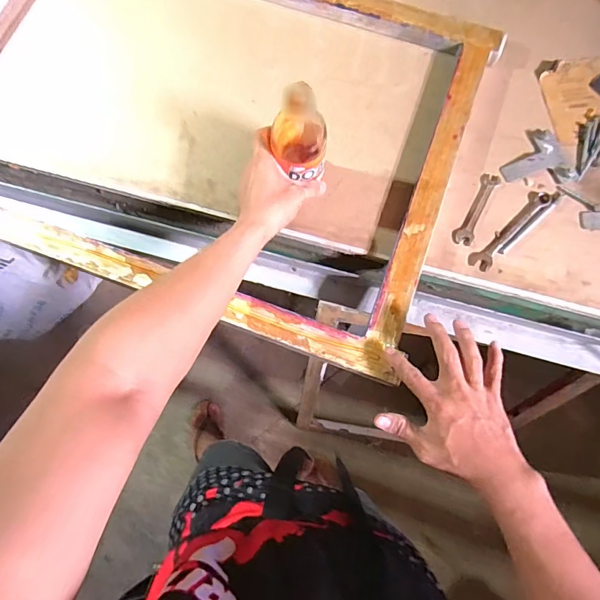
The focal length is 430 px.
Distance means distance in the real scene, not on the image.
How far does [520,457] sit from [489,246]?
10.39 inches

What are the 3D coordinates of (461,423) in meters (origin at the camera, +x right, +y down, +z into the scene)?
(0.161, 0.122, 0.438)

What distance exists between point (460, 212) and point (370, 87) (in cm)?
22.9

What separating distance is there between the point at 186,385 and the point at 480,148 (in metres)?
1.09

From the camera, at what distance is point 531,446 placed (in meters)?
1.27

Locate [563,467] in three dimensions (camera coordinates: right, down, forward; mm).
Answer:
(759, 484, 1278)

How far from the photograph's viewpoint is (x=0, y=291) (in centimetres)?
111.3

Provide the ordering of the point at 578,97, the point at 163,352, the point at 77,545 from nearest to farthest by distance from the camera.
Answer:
the point at 77,545, the point at 163,352, the point at 578,97

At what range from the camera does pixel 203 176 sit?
59.4cm

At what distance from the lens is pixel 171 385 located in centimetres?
37.8

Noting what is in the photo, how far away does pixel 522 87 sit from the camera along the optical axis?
0.63 meters

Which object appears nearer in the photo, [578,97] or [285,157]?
[285,157]

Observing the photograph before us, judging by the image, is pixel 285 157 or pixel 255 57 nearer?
pixel 285 157

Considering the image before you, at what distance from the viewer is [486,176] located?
0.60 meters

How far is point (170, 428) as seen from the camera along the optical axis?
136.2 cm

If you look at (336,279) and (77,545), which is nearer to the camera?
(77,545)

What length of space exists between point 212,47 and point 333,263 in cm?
36.0

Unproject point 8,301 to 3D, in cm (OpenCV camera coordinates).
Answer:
(-78.8, 0.4, 115.5)

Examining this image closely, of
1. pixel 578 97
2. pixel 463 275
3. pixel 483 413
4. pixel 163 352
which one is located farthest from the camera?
pixel 578 97

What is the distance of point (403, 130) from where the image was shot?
0.62 meters

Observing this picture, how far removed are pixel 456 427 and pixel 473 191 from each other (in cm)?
32.2

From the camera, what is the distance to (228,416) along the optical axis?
4.556 feet

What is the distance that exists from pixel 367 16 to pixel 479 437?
0.59 meters
